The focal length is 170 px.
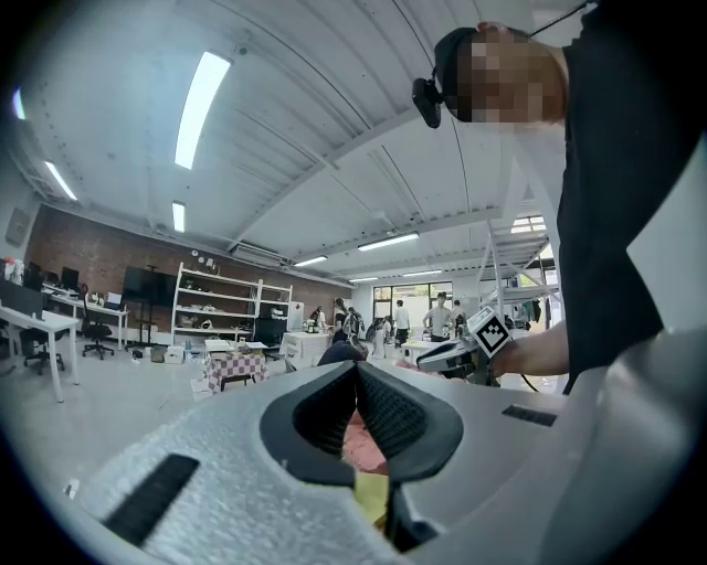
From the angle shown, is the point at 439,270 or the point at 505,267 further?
the point at 439,270

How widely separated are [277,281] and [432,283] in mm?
4629

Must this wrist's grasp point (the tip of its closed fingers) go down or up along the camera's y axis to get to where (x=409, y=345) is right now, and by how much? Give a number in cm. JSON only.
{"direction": "down", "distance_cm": 109.4}

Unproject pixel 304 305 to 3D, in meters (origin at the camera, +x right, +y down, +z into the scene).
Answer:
(-1.621, 0.828, 5.269)

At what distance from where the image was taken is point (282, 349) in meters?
3.119

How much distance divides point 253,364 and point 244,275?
3247 mm

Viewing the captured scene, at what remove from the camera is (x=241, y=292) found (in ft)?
13.003

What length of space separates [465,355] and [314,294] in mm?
5438

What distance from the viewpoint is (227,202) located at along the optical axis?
7.422ft

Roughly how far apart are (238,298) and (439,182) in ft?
15.407

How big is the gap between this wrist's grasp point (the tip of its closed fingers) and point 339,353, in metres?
1.549

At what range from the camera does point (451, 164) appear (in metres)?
1.565

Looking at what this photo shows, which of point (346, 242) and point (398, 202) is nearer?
point (398, 202)

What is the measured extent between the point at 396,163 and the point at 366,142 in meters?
0.598

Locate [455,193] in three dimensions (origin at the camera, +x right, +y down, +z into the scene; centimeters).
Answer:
(146.5, -124.8, 203.6)

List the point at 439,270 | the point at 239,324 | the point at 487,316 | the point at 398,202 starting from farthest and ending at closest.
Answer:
the point at 439,270 → the point at 239,324 → the point at 398,202 → the point at 487,316

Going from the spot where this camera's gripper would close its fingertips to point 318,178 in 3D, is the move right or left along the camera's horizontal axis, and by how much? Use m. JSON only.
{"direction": "left", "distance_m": 0.406}

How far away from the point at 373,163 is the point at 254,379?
10.106ft

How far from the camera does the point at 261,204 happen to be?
2.422 m

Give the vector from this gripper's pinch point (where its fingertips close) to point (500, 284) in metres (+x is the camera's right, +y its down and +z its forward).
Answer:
(1.053, -0.022, 0.868)

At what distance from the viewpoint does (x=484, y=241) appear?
10.880ft

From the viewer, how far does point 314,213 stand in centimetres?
277.1

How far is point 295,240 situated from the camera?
12.656ft

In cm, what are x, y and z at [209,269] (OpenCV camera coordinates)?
(-346.9, -23.9, 326.0)

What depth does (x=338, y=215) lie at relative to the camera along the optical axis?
9.252ft

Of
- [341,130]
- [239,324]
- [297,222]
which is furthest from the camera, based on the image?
[239,324]

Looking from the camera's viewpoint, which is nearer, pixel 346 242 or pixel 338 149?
pixel 338 149
